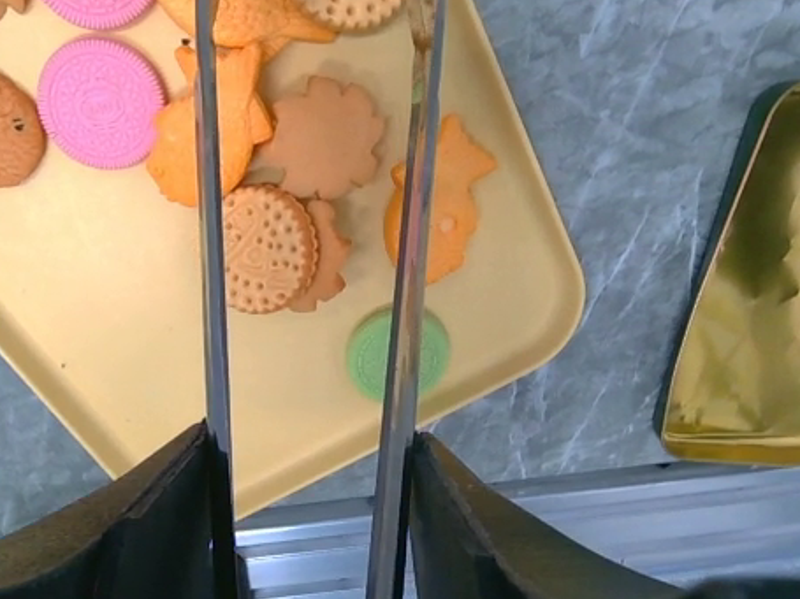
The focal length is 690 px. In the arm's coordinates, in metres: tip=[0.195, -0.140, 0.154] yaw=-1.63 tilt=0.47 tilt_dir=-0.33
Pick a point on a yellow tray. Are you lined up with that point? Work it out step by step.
Yellow tray: at (790, 378)
Where the gripper would land: (287, 279)
Offset right in the image ≈ 0.244 m
Offset up in the image ≈ -0.067 m
Image right, in the arm's axes = (cos(yaw), sin(yaw)) = (cos(-1.63), sin(-1.63)) = (-0.059, -0.998)
Image up, in the arm's axes = (-sin(yaw), cos(yaw)) = (0.998, -0.059)
Move = offset right * image right + offset up * image up = 0.244 * (-0.059, -0.998) + (-0.067) * (0.998, -0.059) = (-0.081, -0.240) m
Goal = tip + move = (0.195, -0.140) + (-0.081, -0.240) = (0.114, -0.380) m
Length of the move = sqrt((-0.081)^2 + (-0.240)^2) = 0.253 m
Lined up (within 0.02 m)? 0.253 >= 0.02, so no
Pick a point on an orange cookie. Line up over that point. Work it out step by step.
Orange cookie: at (329, 127)
Where the gripper would land: (287, 279)
Offset right in the image ≈ 0.018 m
Offset up in the image ≈ 0.052 m
Image right, in the arm's axes = (cos(yaw), sin(yaw)) = (cos(-1.63), sin(-1.63)) = (-0.059, -0.998)
Image up, in the arm's axes = (-sin(yaw), cos(yaw)) = (0.998, -0.059)
Move = offset right * image right + offset up * image up = 0.018 * (-0.059, -0.998) + 0.052 * (0.998, -0.059) = (0.051, -0.021) m
Goal = tip + move = (0.195, -0.140) + (0.051, -0.021) = (0.246, -0.161) m
Length of the move = sqrt(0.051^2 + (-0.021)^2) = 0.055 m
Lined up before moving (within 0.02 m)? 0.055 >= 0.02, so no
